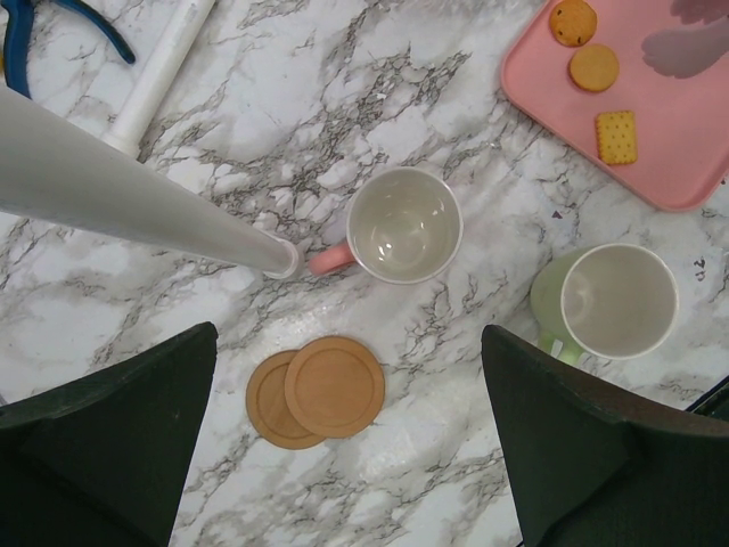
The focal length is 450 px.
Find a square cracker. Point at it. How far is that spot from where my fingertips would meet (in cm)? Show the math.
Where the fingertips would meet: pixel (347, 335), depth: about 14.9 cm
Square cracker: pixel (616, 125), depth: about 39.8 cm
Forward = object depth - fingertip depth = 39.8 - 14.9 = 24.9 cm
Right of the fingertips: about 23.1 cm
Down from the fingertips: about -15.7 cm
Straight-line distance = sqrt(forward^2 + right^2 + down^2) = sqrt(24.9^2 + 23.1^2 + (-15.7)^2) = 37.4 cm
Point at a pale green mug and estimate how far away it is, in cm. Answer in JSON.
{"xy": [606, 299], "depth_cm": 37.7}
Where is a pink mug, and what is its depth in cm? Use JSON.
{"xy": [403, 217], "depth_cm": 39.9}
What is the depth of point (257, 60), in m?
0.422
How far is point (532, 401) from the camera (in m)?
0.104
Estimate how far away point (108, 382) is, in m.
0.094
